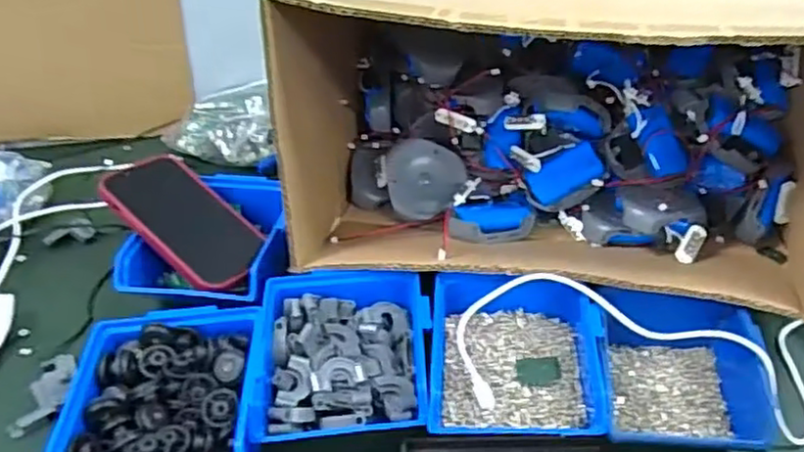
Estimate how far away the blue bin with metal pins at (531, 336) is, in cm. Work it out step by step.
Endpoints: (429, 368), (603, 368)
Actual size ≈ 12.6 cm
Size in the image = 603 - 429 = 174 px
Focal length ≈ 680 px
Distance from the camera = focal length · actual size / size in the image = 680 · 12.6 / 174 = 49.2 cm
